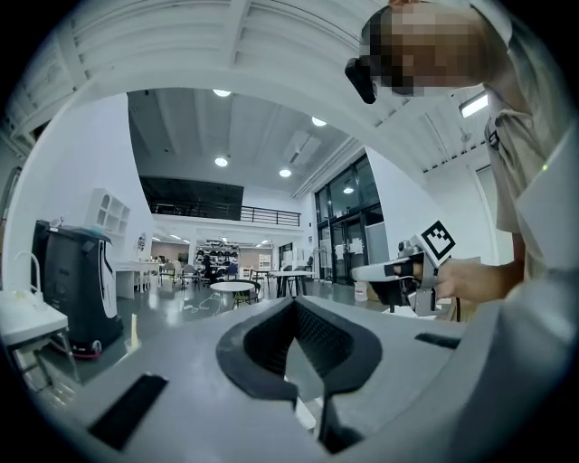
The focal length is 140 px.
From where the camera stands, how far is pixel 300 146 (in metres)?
4.88

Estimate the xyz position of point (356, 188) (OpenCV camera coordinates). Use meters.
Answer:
(2.457, -1.530, 4.650)

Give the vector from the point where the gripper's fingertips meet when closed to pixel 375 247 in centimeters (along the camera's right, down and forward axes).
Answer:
(266.4, 50.0, 374.0)

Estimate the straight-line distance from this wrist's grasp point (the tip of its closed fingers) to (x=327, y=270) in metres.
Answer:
6.15

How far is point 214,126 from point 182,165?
2.72 metres

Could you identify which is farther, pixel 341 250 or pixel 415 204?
pixel 341 250

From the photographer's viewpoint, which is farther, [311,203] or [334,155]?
[311,203]

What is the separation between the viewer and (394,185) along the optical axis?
296.2 centimetres

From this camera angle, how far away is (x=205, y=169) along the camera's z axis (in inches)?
235.35

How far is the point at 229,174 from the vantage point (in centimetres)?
649.7

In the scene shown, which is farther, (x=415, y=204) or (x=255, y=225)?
(x=255, y=225)

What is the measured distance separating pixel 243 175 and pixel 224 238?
3493mm

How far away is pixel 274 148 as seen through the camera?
5709 millimetres

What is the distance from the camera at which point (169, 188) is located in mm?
6023

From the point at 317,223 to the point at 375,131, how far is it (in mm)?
5513

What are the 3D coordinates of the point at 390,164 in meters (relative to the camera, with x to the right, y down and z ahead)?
(2.719, -1.793, 3.019)

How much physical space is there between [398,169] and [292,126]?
4104mm

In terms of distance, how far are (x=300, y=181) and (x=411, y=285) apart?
804.1 cm

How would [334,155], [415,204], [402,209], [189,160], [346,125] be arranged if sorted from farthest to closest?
1. [189,160]
2. [334,155]
3. [402,209]
4. [415,204]
5. [346,125]

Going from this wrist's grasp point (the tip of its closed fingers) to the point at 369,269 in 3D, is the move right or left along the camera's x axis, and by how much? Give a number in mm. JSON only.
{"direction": "right", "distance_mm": 128}

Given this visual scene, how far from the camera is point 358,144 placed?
156.87 inches

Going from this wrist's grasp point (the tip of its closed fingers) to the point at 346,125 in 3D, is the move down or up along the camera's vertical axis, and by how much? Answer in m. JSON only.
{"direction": "up", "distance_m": 1.238}

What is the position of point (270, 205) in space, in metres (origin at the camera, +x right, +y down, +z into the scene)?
(-1.074, -1.322, 7.369)

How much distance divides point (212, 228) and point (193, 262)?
5.709 feet

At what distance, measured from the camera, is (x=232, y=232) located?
21.146ft

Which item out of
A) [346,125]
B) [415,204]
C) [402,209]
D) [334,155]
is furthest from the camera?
[334,155]

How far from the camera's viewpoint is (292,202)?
7920 mm
